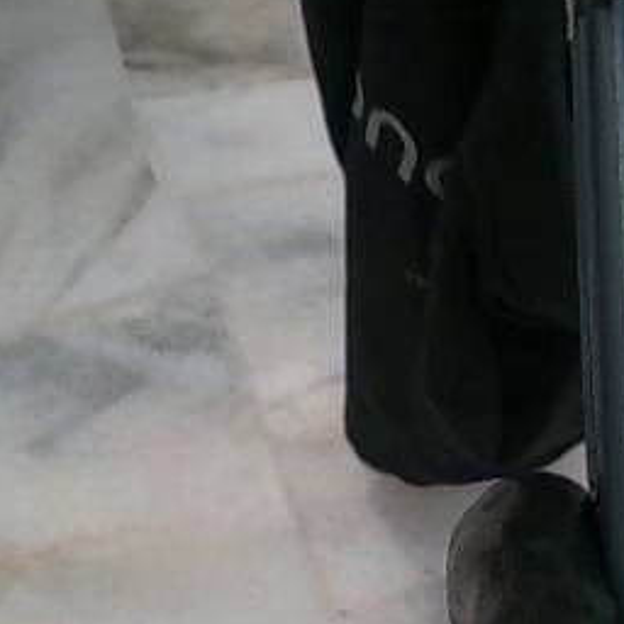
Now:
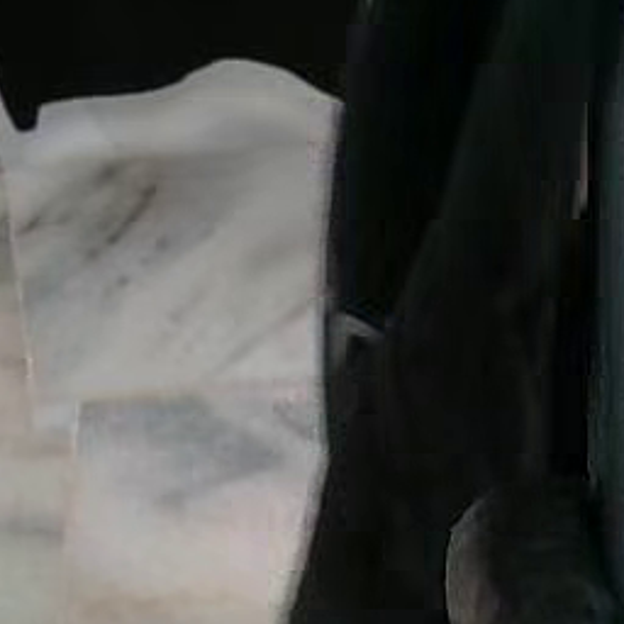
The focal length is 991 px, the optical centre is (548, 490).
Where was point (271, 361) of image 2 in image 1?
[107, 280]
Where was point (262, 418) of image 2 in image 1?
[113, 340]
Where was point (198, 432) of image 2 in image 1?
[50, 369]
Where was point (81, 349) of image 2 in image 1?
out of view
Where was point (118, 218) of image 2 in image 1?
out of view
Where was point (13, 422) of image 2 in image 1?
out of view
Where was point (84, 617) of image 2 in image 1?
out of view
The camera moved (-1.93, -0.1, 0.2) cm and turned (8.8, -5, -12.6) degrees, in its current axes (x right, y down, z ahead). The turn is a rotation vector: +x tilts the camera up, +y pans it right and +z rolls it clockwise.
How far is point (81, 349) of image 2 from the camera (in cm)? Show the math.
Match in image 1: out of view, so can't triangulate
Depth by eye ≈ 97.4 cm
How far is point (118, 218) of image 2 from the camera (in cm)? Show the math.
Match in image 1: out of view, so can't triangulate
Depth by eye ≈ 105.7 cm
